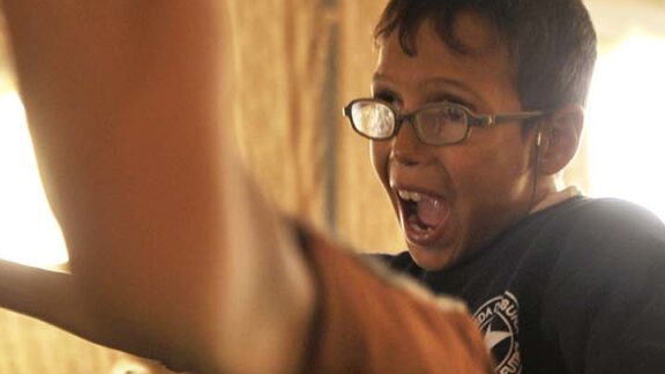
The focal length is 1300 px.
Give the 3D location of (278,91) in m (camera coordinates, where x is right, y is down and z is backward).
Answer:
(-0.23, -0.41, -5.63)

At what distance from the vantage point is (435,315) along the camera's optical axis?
455mm

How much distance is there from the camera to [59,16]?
32 centimetres

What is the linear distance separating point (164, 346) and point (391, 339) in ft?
0.29

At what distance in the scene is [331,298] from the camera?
394 mm

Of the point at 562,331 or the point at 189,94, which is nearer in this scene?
the point at 189,94

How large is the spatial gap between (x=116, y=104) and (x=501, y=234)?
586mm

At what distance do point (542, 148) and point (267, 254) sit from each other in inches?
21.5

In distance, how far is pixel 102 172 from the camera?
32 cm

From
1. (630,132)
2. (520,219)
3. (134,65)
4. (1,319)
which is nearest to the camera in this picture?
(134,65)

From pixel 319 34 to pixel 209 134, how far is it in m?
5.28

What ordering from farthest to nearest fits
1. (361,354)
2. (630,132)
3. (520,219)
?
(630,132) → (520,219) → (361,354)

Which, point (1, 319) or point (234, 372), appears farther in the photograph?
point (1, 319)

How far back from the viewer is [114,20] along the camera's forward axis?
1.05 ft

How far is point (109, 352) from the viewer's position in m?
6.13

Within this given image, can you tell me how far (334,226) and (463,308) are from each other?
505 centimetres

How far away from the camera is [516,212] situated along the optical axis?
0.89 metres

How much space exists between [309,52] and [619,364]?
4956 millimetres

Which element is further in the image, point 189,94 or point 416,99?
point 416,99

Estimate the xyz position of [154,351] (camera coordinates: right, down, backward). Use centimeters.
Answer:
(-5, 5, -37)

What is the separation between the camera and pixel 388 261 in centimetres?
108

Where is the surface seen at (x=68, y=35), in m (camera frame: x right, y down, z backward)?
(-0.06, -0.04, -0.32)

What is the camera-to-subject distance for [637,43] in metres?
5.25
